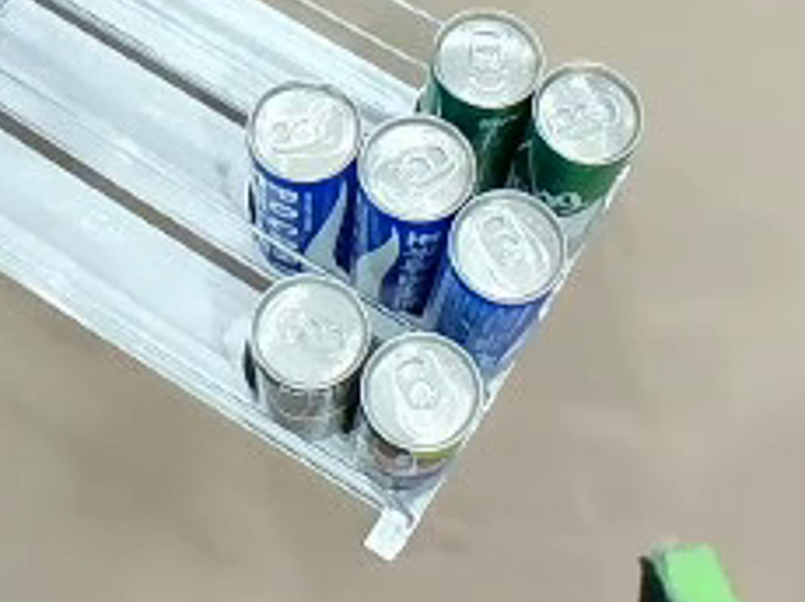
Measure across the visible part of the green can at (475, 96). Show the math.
Physical size ≈ 4.6 cm
Opposite edges: (427, 84), (525, 110)
Size in the image = √((525 - 427)² + (110 - 84)²) = 101 px
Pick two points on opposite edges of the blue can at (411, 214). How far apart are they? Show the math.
Physical size ≈ 4.4 cm
Opposite edges: (353, 209), (451, 218)
Size in the image = √((451 - 353)² + (218 - 209)²) = 98 px
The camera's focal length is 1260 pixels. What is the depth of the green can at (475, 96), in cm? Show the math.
Distance = focal length · physical size / size in the image = 1260 · 4.6 / 101 = 57.4 cm
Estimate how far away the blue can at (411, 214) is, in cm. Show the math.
Distance = focal length · physical size / size in the image = 1260 · 4.4 / 98 = 56.6 cm
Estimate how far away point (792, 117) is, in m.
0.721
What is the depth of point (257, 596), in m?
0.613
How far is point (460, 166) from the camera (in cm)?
54.9
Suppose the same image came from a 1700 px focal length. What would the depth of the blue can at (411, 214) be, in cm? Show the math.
Distance = focal length · physical size / size in the image = 1700 · 4.4 / 98 = 76.3 cm
